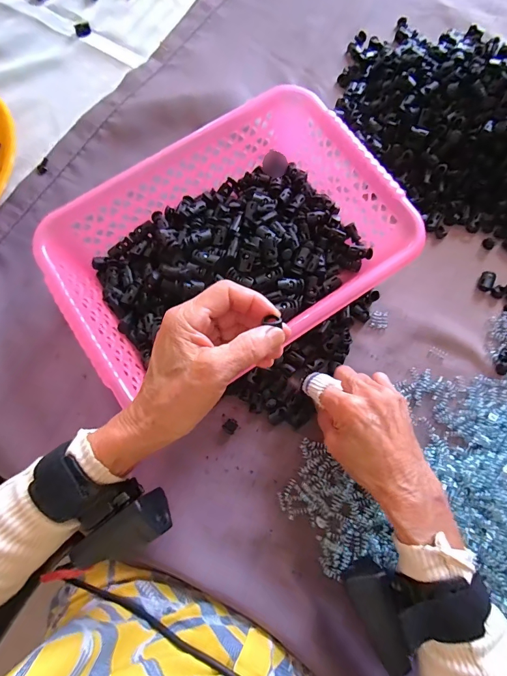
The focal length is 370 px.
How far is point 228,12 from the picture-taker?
49.3cm

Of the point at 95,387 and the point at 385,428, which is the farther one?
the point at 95,387

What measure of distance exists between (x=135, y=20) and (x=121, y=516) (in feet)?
1.93

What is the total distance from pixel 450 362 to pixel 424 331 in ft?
0.13

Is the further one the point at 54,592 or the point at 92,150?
the point at 92,150

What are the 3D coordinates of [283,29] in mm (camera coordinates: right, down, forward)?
(40, -405, 490)

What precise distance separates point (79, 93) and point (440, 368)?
1.731 feet

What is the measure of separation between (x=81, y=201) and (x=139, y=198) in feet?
0.18

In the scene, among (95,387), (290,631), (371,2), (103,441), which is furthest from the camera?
(371,2)

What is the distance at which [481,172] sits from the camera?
1.314ft

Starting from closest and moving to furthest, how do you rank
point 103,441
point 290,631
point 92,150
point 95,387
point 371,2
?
point 103,441, point 290,631, point 95,387, point 92,150, point 371,2

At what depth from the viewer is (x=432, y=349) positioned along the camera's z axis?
1.270ft

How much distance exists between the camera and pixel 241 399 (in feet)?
1.21

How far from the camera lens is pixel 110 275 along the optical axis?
38.6 centimetres

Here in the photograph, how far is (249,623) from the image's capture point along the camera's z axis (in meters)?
0.31

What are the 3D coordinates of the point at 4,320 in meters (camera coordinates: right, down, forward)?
(-0.263, -0.018, 0.394)

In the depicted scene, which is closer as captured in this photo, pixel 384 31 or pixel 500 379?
pixel 500 379

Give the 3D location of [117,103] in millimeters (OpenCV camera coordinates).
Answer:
(-160, -276, 439)

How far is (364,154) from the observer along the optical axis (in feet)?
1.18

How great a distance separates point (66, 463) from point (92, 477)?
0.02m

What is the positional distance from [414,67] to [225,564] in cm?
54.9

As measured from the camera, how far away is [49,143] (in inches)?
17.31

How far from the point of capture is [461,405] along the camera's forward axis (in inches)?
14.58
